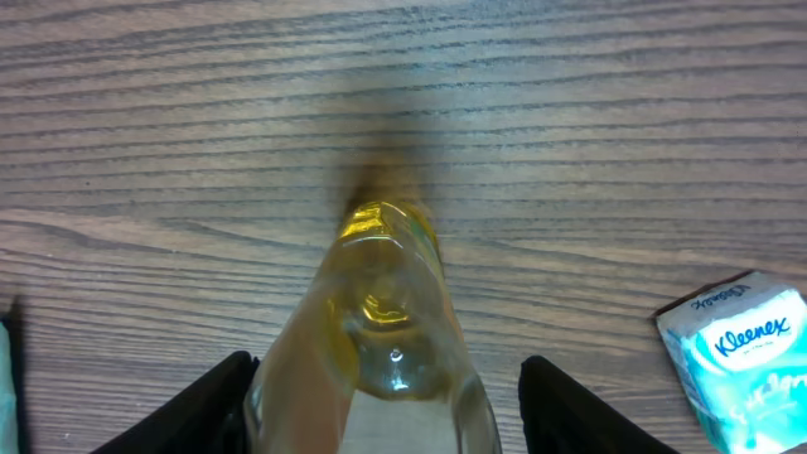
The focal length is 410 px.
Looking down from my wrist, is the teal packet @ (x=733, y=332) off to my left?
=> nope
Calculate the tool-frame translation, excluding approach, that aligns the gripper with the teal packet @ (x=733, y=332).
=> 14.0 centimetres to the right and 4.0 centimetres down
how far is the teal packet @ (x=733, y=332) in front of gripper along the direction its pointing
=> 6.4 centimetres
